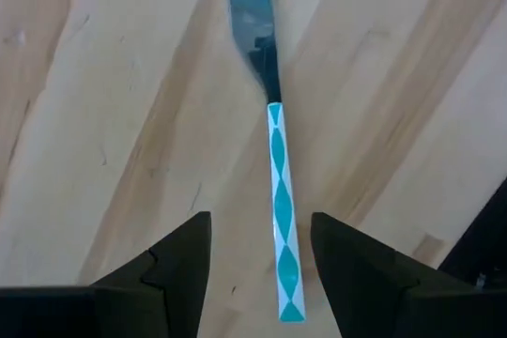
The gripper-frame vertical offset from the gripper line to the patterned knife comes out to 74 millimeters up.
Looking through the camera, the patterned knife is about 129 millimeters away.
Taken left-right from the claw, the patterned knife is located 3 millimeters to the left.
